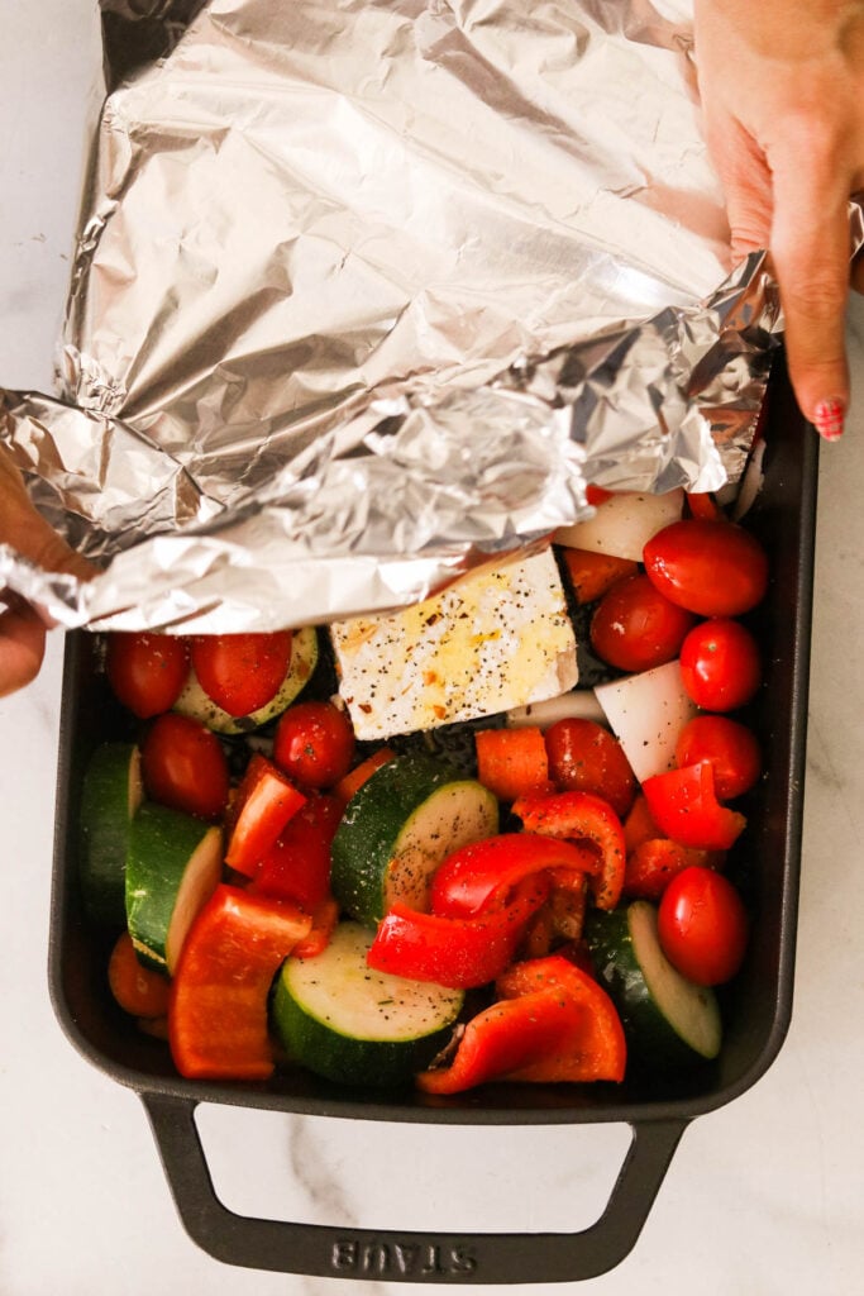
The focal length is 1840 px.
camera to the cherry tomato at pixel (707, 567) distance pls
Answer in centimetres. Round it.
51 cm.
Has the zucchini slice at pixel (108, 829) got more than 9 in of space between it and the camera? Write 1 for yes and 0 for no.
1
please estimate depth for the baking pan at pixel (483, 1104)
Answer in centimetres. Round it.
50 cm.
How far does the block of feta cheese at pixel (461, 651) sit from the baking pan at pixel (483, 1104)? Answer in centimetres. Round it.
13 cm.
